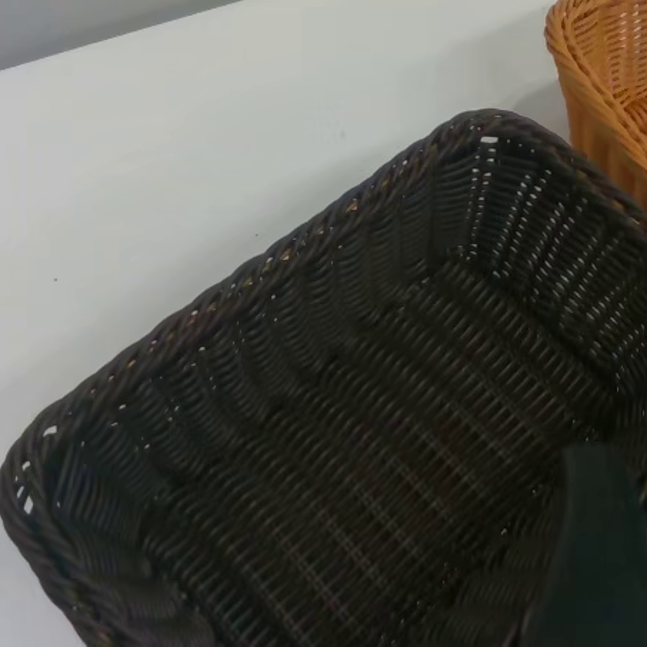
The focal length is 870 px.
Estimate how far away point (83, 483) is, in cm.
36.9
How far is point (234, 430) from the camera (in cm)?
44.9
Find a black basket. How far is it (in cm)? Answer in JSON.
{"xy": [396, 433], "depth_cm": 46.3}
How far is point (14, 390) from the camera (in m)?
0.47
